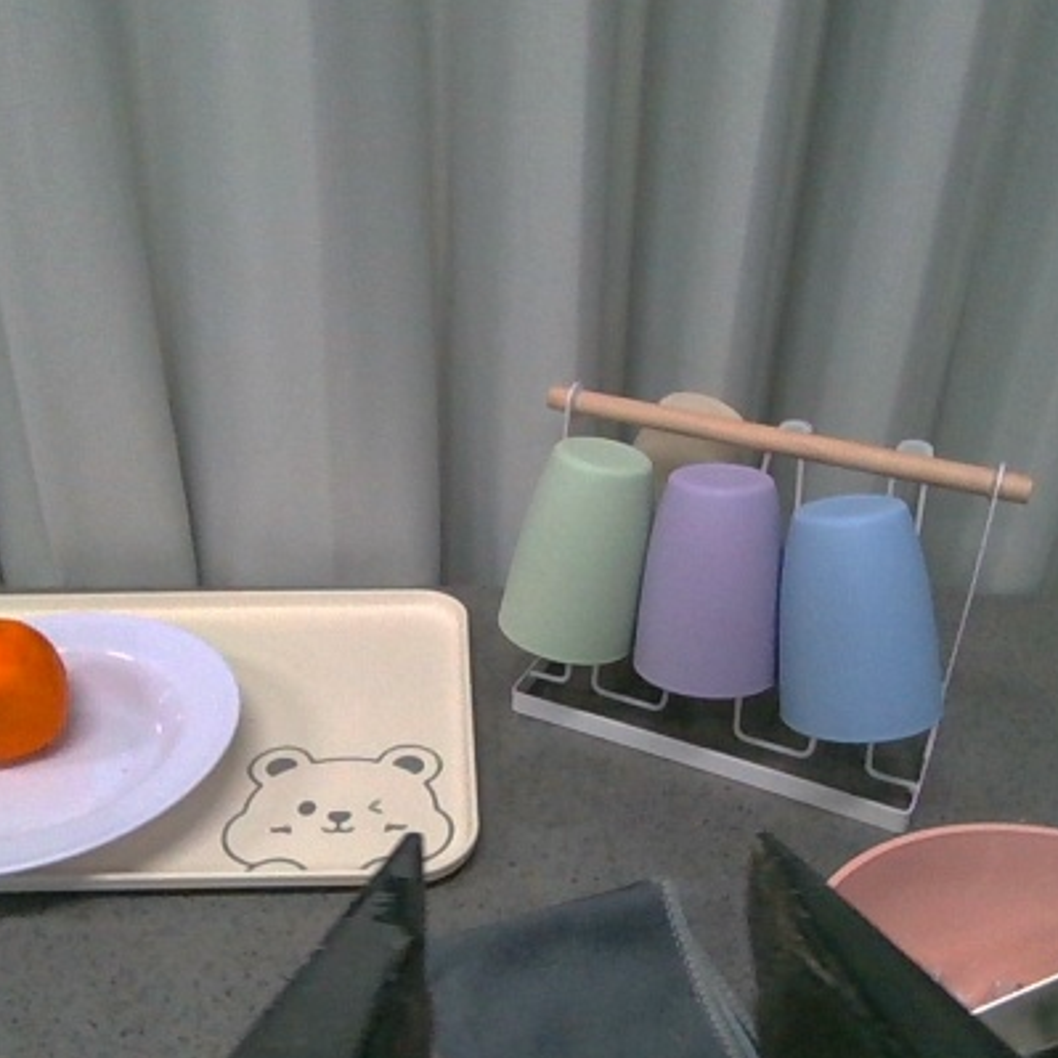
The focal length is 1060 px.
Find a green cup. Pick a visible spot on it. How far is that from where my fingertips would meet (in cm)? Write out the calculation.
Where the fingertips would meet: pixel (562, 860), depth ≈ 10.0 cm
Green cup: pixel (574, 582), depth ≈ 56.8 cm
Forward = object depth - fingertip depth = 56.8 - 10.0 = 46.8 cm
Right of the fingertips ≈ 4.3 cm
Down from the fingertips ≈ -4.4 cm
Straight-line distance = sqrt(forward^2 + right^2 + down^2) = sqrt(46.8^2 + 4.3^2 + (-4.4)^2) = 47.2 cm
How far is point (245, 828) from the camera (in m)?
0.54
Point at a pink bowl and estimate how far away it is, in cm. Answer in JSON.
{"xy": [998, 908], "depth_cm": 41.5}
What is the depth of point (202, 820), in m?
0.55
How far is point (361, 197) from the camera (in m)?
0.63
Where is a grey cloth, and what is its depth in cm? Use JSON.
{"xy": [597, 1054], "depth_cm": 42.0}
